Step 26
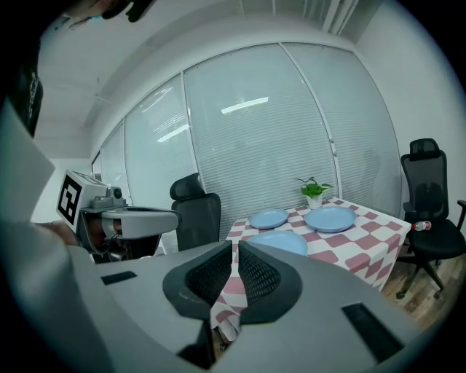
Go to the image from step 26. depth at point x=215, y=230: 68.3 cm
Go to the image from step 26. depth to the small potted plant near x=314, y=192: 59.1 cm
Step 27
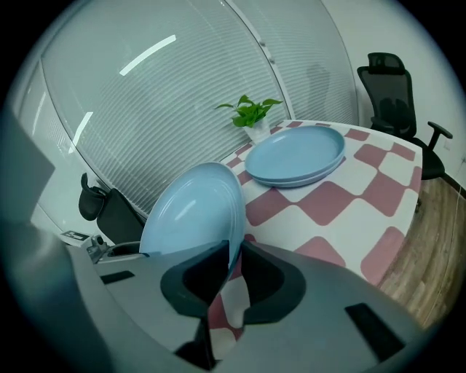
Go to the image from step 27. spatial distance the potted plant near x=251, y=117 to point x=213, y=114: 21.0 cm
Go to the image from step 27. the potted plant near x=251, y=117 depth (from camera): 36.7 cm
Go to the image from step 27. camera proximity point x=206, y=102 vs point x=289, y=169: Point x=289, y=169
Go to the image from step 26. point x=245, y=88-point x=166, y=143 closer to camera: Point x=245, y=88
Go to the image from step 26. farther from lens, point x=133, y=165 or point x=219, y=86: Point x=133, y=165
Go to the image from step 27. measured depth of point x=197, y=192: 21.6 cm
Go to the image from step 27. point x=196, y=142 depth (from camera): 50.4 cm
